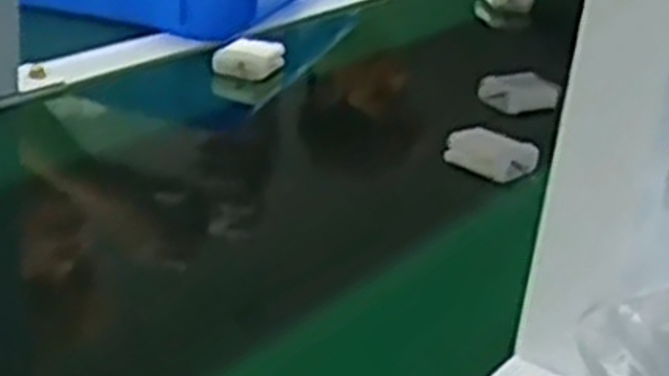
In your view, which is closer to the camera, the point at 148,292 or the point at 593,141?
the point at 593,141

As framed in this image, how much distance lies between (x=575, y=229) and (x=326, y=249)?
142.3 cm

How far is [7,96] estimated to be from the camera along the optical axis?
73.9 cm

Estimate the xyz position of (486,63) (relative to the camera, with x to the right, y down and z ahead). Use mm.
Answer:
(256, -210, 1869)

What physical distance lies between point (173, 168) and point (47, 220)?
227 millimetres

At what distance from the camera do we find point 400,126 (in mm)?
2040

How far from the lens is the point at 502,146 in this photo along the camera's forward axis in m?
0.720

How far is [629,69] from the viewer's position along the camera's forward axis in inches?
17.69

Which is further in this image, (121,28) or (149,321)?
(149,321)

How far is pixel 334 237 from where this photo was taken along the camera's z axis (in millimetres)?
1902

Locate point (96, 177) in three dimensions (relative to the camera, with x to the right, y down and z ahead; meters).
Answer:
(-0.223, -0.010, 1.035)

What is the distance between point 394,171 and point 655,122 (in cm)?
144.0

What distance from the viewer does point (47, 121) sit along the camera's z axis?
101.5 centimetres

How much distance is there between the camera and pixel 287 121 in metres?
1.878

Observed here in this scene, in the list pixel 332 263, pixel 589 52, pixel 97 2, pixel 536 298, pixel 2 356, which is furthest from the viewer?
pixel 332 263

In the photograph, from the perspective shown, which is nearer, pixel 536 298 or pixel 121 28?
pixel 536 298

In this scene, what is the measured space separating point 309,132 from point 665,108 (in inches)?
56.87

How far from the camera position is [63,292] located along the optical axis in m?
1.419

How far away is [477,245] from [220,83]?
260 millimetres

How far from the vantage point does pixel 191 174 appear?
118.0cm

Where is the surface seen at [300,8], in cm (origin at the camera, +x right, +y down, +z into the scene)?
(-3.2, -16.5, 101.6)

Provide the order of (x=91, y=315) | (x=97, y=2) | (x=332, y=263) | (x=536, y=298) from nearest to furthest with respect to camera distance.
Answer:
(x=536, y=298) < (x=97, y=2) < (x=91, y=315) < (x=332, y=263)

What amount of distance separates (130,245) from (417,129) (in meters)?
1.035
